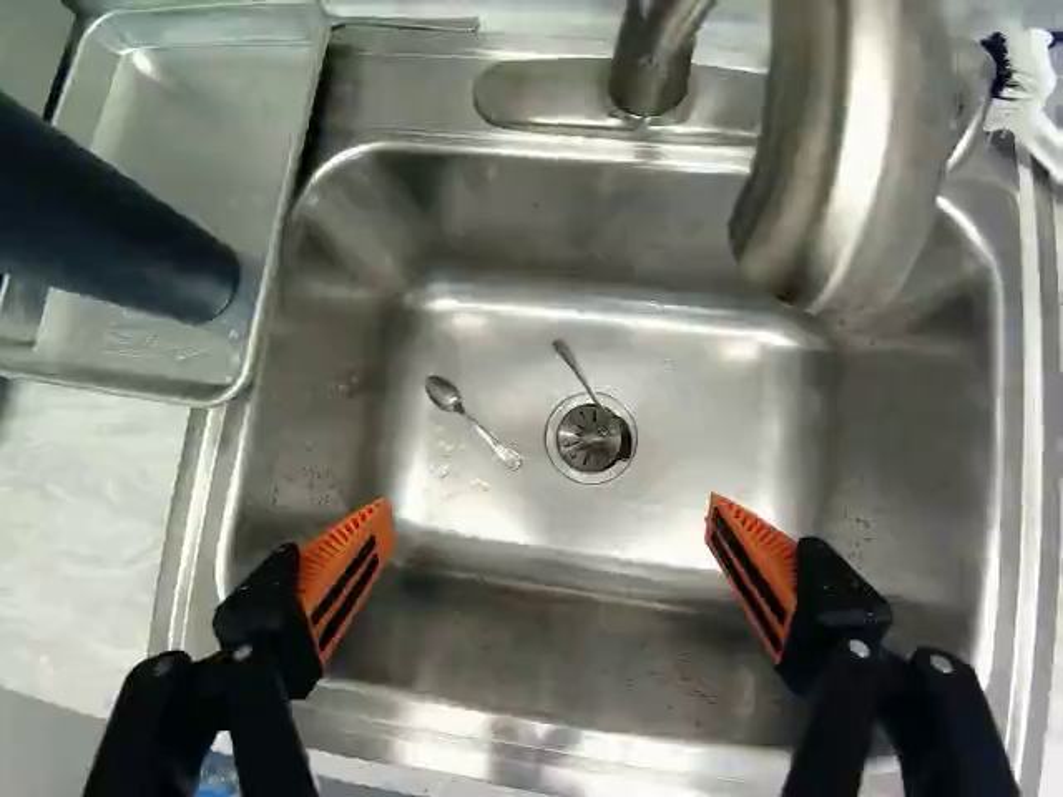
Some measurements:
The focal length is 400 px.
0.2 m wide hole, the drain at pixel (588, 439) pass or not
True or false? True.
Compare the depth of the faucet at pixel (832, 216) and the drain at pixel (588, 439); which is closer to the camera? The faucet.
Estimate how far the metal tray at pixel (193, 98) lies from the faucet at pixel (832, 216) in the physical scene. 48 cm.
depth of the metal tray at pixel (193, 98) 32 cm.
